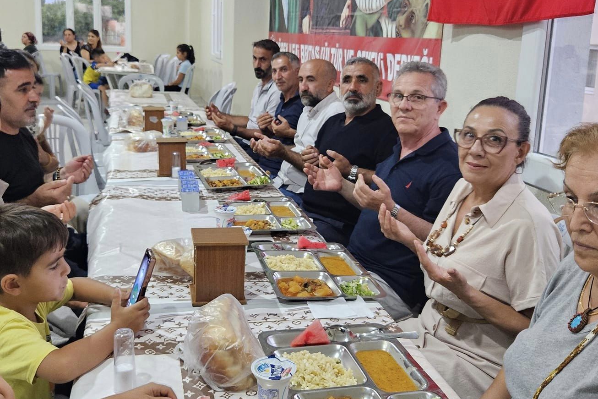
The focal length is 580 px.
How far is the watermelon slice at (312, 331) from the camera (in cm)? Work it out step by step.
Endpoints: (290, 343), (329, 339)
Real span ≈ 9.4 cm
Span in the image = √((329 - 290)² + (343 - 339)²) = 39 px
Distance from the camera = focal length × real span / span in the image = 580 × 9.4 / 39 = 139.8 cm
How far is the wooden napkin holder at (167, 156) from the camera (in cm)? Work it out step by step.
Endpoints: (169, 137), (169, 176)
Real span ≈ 20.2 cm
Span in the image = 176 - 137 = 39 px
Distance from the camera = focal length × real span / span in the image = 580 × 20.2 / 39 = 300.4 cm
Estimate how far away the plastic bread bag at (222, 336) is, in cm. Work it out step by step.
Endpoints: (225, 293), (225, 390)
Real span ≈ 21.4 cm
Span in the image = 390 - 293 = 97 px
Distance from the camera = focal length × real span / span in the image = 580 × 21.4 / 97 = 128.0 cm
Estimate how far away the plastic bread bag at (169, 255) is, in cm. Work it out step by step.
Endpoints: (150, 248), (193, 248)
Real span ≈ 13.6 cm
Span in the image = 193 - 150 = 43 px
Distance from the camera = focal length × real span / span in the image = 580 × 13.6 / 43 = 183.4 cm
